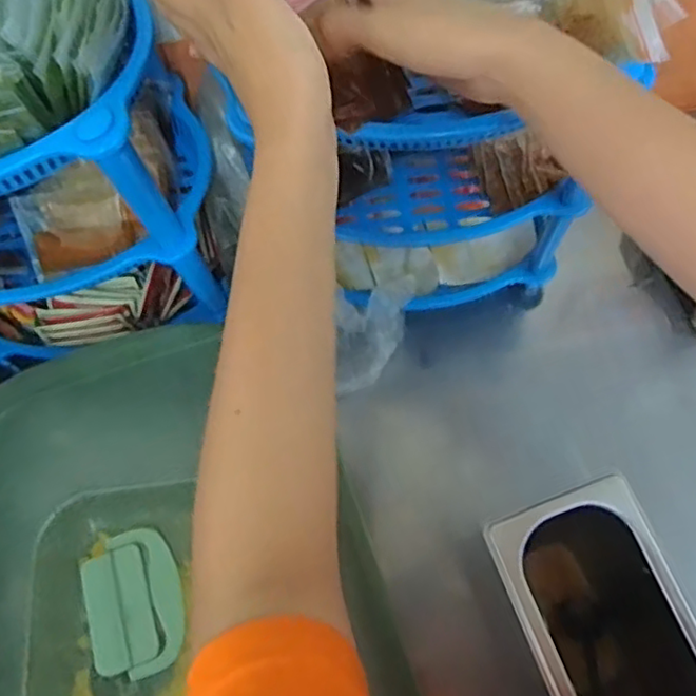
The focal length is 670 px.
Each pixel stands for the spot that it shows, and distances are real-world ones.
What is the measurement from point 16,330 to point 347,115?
0.452 meters

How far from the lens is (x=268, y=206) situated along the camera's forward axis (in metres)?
0.317

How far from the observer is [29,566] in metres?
0.571

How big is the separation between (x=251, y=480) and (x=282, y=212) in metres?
0.125

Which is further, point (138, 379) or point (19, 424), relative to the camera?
point (138, 379)

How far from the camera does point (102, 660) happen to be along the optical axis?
17.83 inches

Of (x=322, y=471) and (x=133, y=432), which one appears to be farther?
(x=133, y=432)

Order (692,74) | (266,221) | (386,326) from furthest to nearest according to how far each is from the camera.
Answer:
(692,74)
(386,326)
(266,221)

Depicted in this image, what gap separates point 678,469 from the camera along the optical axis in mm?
607

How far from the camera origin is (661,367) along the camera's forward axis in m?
0.624

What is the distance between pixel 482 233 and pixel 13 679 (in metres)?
0.506

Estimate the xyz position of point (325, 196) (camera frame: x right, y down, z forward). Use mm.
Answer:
(-11, -76, 333)

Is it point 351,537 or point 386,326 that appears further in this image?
point 386,326

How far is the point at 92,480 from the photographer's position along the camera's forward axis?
62.0 cm

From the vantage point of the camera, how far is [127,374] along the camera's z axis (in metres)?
0.634

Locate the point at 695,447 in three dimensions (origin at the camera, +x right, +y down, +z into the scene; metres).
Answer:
(0.321, 0.092, 0.606)

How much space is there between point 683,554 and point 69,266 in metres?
0.584

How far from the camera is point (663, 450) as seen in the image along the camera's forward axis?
0.611 meters

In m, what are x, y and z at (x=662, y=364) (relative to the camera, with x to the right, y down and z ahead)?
(0.301, 0.015, 0.624)

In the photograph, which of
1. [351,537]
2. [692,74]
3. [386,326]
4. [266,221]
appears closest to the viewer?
[266,221]

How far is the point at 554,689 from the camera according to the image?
0.441 metres

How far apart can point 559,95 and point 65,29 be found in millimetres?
277

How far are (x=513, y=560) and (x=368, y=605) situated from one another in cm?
12.3
